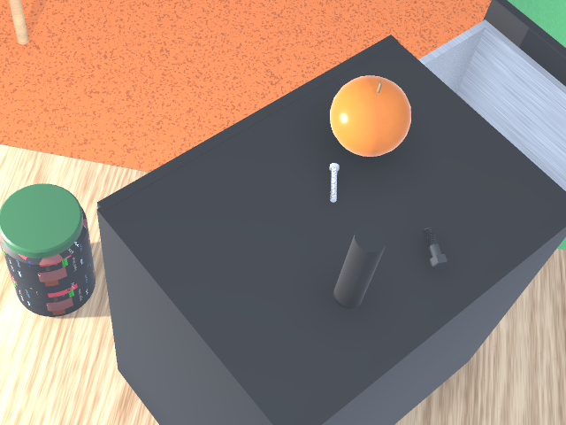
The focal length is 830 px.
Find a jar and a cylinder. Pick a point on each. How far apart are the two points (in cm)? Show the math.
Jar: pixel (47, 249), depth ≈ 81.5 cm
Cylinder: pixel (360, 265), depth ≈ 56.1 cm
Offset across the image ≈ 28.3 cm
Depth offset = 81.5 - 56.1 = 25.4 cm
Total distance = √(offset across the image² + depth offset²) = √(28.3² + 25.4²) = 38.0 cm
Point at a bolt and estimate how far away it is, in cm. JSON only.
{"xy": [333, 181], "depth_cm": 67.0}
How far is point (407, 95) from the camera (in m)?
0.737
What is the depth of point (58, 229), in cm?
82.7
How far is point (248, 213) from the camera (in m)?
0.651
